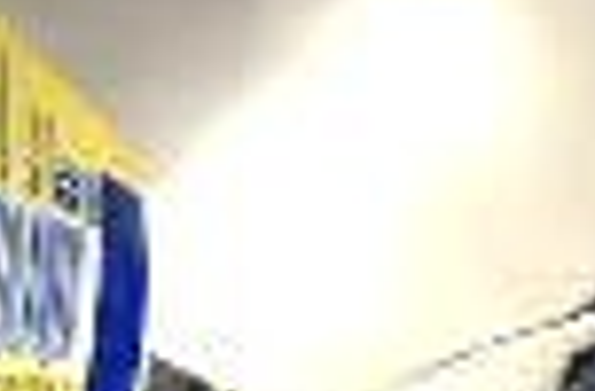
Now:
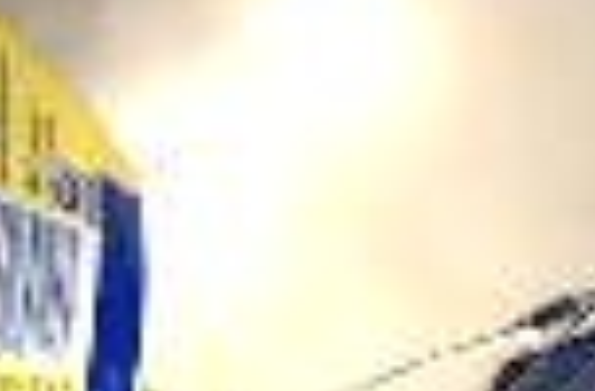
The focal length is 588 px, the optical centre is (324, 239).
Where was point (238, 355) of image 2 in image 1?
[275, 338]
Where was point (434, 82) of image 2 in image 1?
[440, 47]
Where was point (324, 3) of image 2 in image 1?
out of view
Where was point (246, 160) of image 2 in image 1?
[255, 135]
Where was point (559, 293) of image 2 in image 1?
out of view
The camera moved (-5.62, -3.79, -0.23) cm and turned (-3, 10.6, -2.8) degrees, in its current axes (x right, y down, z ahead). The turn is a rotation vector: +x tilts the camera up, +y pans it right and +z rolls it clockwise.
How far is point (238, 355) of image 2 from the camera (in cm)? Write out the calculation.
In image 1: (275, 338)
Lens distortion: small
With the camera's turn undone = (275, 338) rotated by (3, -10.6, 2.8) degrees = (159, 304)
Shift in x = 159 - 238 = -79 px
Pixels from centre = 159 - 324 = -165 px
Depth = (focal length * move right - pixels from centre * move ahead) / shift = (588 * (-5.62) - (-165) * (-0.23)) / (-79) = (-3304.56 - 37.95) / (-79) = -3342.51 / (-79) = 42.3 cm
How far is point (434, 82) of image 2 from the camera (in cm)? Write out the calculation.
In image 1: (440, 47)
Lens distortion: too large to triangulate
Estimated depth ~ 35.9 cm
